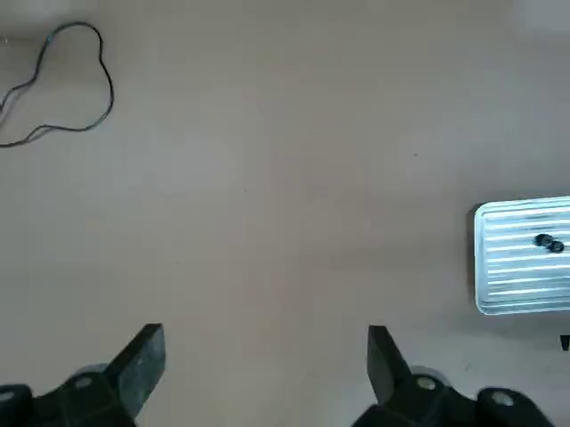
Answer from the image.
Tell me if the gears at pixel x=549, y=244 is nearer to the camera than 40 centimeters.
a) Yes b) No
b

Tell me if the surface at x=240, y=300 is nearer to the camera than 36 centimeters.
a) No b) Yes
a

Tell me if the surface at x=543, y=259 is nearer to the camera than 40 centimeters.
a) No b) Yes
a

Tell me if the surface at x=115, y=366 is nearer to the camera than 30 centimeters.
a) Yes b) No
a

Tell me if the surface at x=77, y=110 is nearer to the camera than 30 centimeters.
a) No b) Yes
a

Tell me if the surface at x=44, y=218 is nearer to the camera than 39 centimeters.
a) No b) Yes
a

